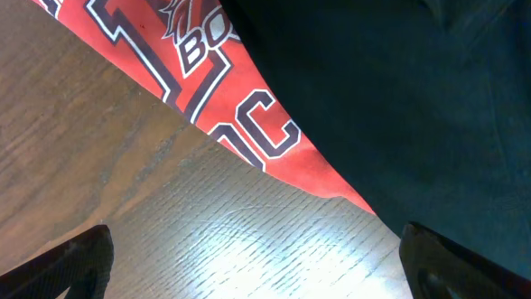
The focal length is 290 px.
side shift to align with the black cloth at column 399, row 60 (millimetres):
99 to the right
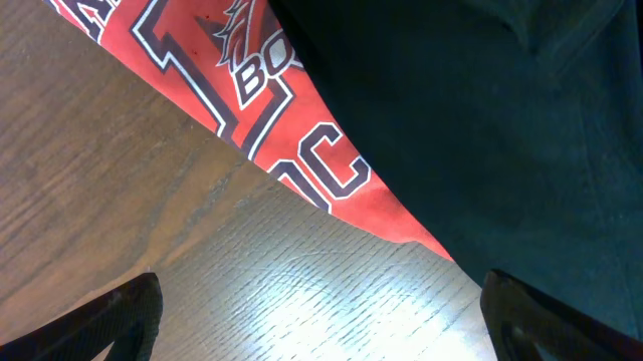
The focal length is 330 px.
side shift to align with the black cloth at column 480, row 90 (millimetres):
99 to the right
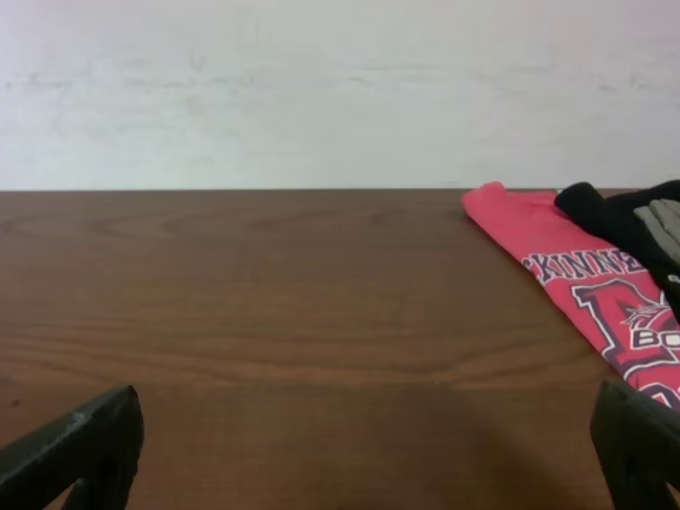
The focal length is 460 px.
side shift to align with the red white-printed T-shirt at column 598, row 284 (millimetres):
208 to the right
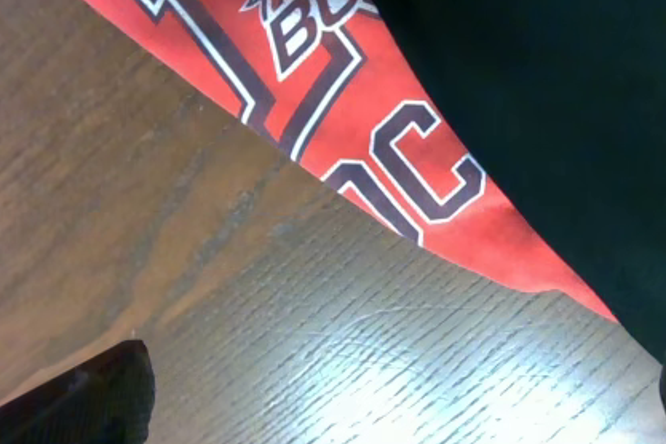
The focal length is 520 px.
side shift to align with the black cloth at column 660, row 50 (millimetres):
99 to the right
